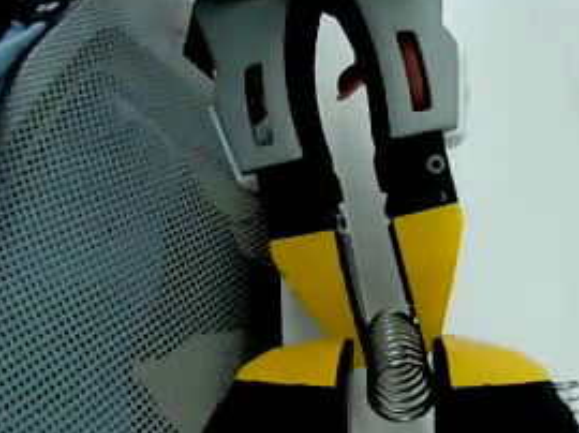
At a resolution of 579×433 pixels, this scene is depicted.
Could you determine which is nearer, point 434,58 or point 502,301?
point 434,58

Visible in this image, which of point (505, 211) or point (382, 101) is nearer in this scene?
point (382, 101)

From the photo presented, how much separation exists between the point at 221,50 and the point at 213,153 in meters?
0.147

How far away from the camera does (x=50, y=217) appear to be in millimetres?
197

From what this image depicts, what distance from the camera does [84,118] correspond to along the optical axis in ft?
0.713

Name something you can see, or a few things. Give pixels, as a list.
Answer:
- grey mesh chair seat (67, 281)

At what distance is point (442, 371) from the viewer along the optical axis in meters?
0.095

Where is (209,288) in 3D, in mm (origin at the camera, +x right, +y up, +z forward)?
(-47, -42, 258)

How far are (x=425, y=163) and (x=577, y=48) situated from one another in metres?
0.241

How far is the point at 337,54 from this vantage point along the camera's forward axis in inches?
13.20

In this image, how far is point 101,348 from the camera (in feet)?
0.646

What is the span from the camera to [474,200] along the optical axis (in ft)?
0.755

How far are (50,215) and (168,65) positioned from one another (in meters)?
0.114

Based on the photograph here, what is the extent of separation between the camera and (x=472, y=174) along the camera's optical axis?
23.9 cm

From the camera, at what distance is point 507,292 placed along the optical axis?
19.8 centimetres

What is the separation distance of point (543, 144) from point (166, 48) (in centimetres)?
23.3

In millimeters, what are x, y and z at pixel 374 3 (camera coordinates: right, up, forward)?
(24, 65, 126)

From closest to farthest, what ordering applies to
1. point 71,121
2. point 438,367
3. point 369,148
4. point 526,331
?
point 438,367 < point 526,331 < point 71,121 < point 369,148
